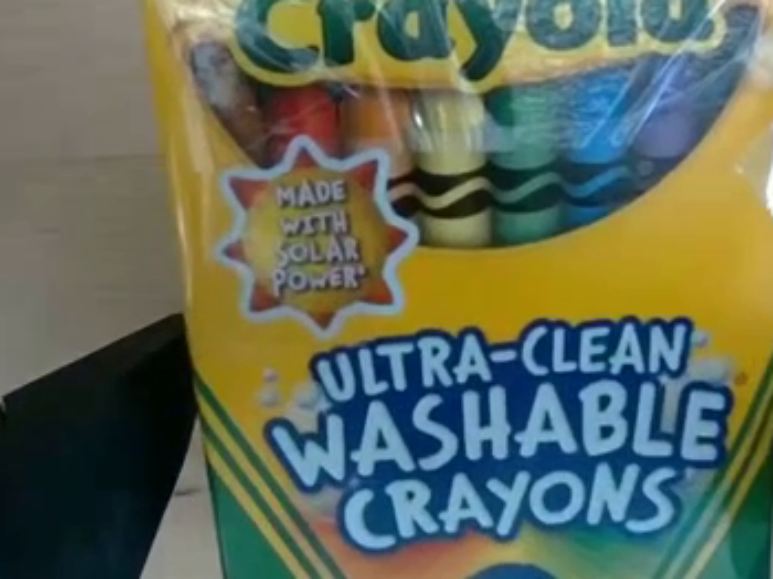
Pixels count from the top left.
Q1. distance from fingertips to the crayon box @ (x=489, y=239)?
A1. Approximately 37 millimetres

